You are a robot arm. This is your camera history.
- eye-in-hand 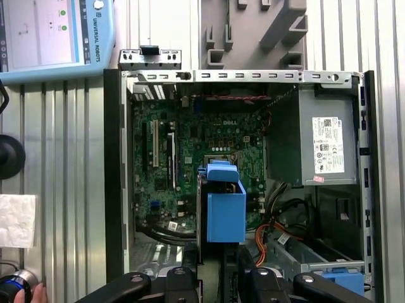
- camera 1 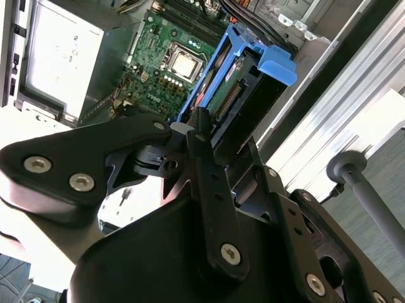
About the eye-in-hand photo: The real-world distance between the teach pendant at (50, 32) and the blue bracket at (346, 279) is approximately 61.6 centimetres.
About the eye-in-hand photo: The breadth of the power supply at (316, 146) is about 14.8 centimetres.
